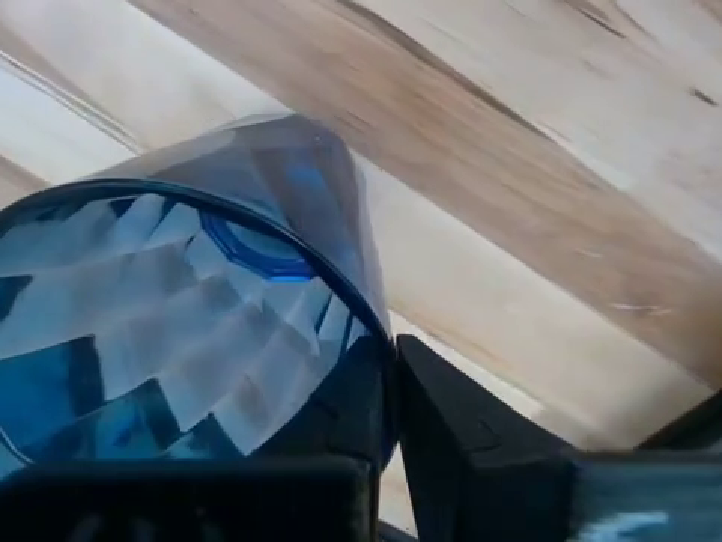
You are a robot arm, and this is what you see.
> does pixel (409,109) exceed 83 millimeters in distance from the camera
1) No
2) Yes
2)
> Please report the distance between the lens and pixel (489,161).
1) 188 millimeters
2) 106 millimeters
1)
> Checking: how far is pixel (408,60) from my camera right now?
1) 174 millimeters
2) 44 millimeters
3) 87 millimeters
1)
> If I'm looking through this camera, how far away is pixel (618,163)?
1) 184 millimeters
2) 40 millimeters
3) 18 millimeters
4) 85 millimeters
1)
